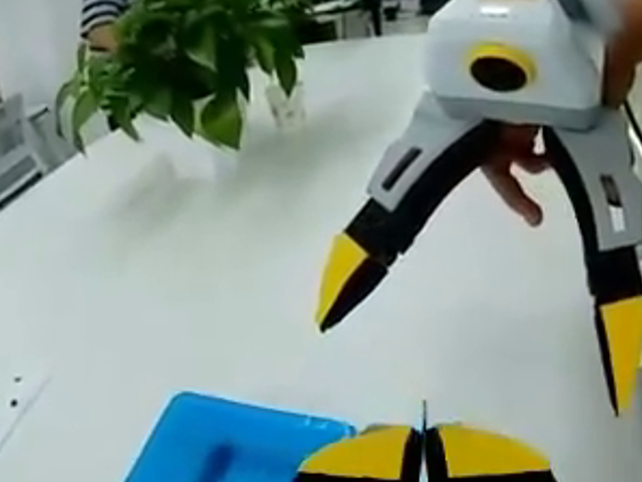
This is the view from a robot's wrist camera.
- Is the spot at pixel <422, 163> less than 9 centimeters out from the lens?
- No.
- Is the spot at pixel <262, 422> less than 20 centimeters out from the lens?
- No.
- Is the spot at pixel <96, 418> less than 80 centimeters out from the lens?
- Yes.
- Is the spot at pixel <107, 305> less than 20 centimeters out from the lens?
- No.
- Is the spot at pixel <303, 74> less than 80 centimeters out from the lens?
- No.
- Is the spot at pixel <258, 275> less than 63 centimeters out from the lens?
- Yes.
